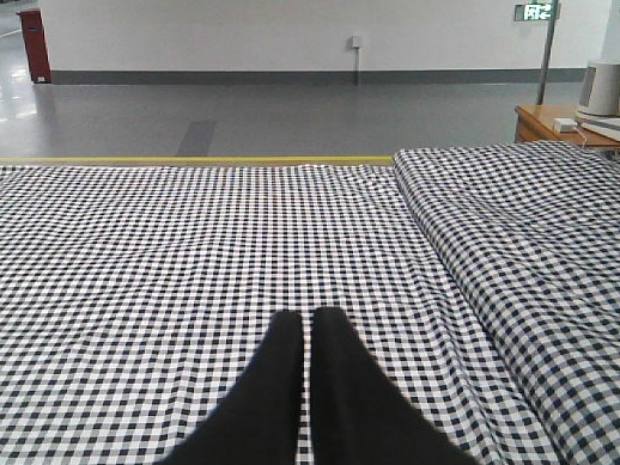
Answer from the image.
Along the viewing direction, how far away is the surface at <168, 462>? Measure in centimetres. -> 6.9 centimetres
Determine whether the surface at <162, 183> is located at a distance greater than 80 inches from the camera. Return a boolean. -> False
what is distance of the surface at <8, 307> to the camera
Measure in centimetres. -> 96.9 centimetres
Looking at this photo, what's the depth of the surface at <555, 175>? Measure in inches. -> 49.6 inches
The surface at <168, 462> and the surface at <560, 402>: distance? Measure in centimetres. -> 71.8 centimetres
